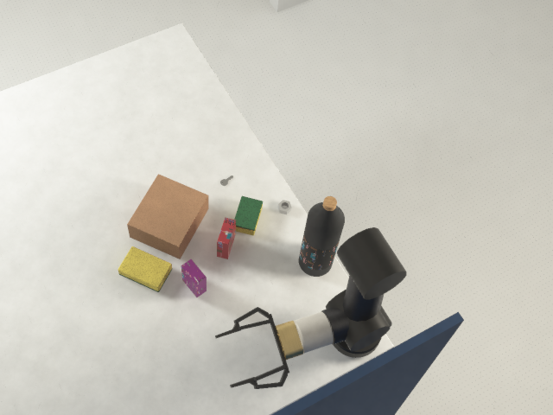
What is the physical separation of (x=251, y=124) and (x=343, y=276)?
1.177 metres

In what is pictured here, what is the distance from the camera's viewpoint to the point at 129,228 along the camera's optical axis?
6.693 feet

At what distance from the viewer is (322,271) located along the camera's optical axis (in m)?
2.047

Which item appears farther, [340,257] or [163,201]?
[163,201]

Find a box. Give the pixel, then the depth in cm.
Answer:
(193, 277), 194.8 cm

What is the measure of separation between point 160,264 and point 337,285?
45.1 centimetres

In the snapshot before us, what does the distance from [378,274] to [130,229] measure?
75.1 centimetres

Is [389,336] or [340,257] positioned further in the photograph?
[389,336]

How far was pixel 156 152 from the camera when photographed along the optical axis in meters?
2.217

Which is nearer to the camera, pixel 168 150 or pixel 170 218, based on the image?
pixel 170 218

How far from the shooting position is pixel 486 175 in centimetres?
306.3

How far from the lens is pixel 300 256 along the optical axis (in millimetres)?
2046

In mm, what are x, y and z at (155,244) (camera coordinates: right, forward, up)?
(-308, 2052, -93)

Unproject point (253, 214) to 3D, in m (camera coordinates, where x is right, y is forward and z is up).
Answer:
(-0.060, 2.103, -0.019)

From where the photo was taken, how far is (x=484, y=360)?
270.2 cm

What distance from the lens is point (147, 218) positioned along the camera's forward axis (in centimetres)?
203.4

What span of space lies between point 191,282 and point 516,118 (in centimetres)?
177.3

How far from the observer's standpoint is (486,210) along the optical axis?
9.800 feet
